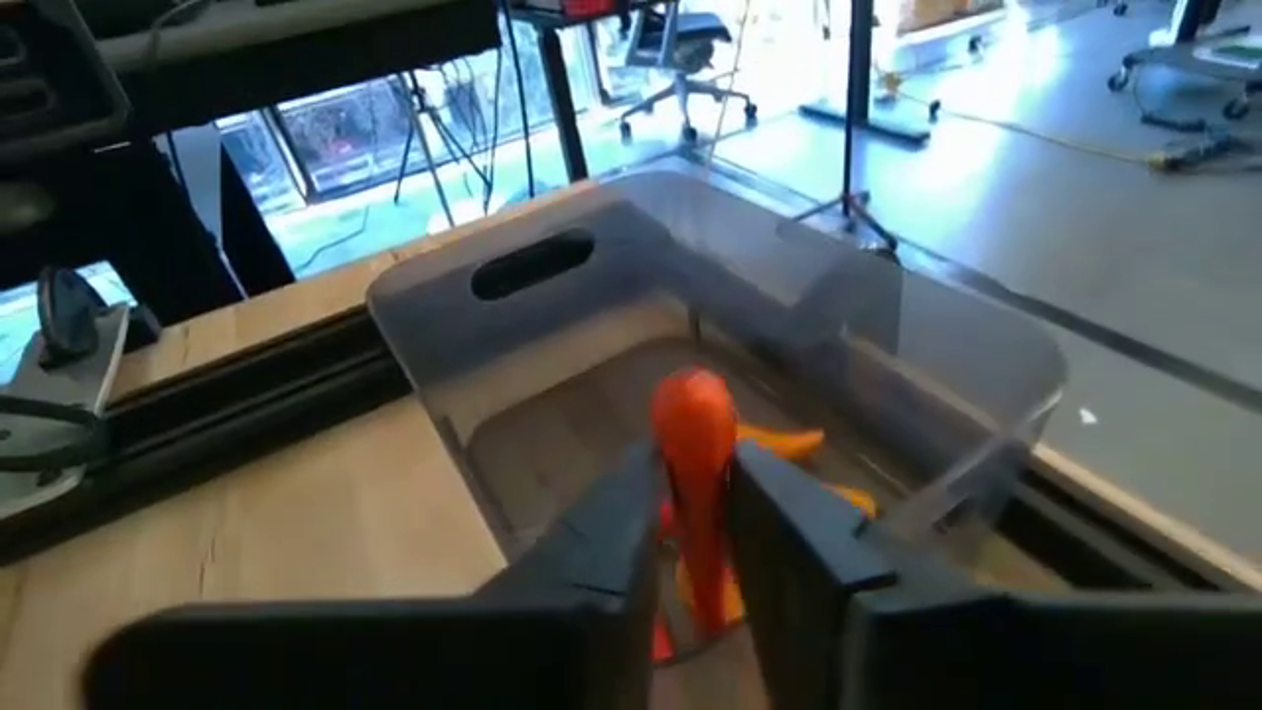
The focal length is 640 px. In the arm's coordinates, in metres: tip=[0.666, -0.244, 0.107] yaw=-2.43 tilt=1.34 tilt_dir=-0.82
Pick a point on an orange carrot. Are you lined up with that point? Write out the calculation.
Orange carrot: pixel (689, 419)
Where the gripper would land if lowered vertically: (706, 467)
Error right in the picture ≈ -0.001 m
Error up in the picture ≈ -0.002 m
Picture right, in the arm's axes = (cos(yaw), sin(yaw)) = (cos(-2.43), sin(-2.43)) = (-0.757, -0.653)
Picture up, in the arm's axes = (-sin(yaw), cos(yaw)) = (0.653, -0.757)
Move = error right × picture right + error up × picture up = -0.001 × (-0.757, -0.653) + (-0.002) × (0.653, -0.757) = (-0.001, 0.002) m
Target = tip + move = (0.666, -0.244) + (-0.001, 0.002) = (0.665, -0.242) m
Length of the move = √((-0.001)² + 0.002²) = 0.002 m
Lined up (within 0.02 m)? 0.002 < 0.02, so yes
